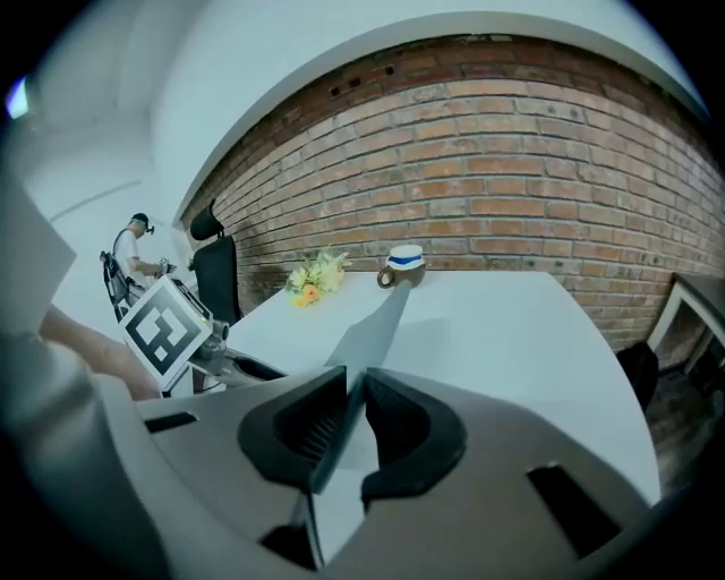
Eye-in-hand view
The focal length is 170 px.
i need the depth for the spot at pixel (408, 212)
51.6 cm.

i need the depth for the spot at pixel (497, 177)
35.4 cm.

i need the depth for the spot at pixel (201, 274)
80.4 cm.

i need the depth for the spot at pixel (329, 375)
9.6 cm.

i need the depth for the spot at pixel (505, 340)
20.9 cm.

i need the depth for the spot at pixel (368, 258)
65.9 cm.

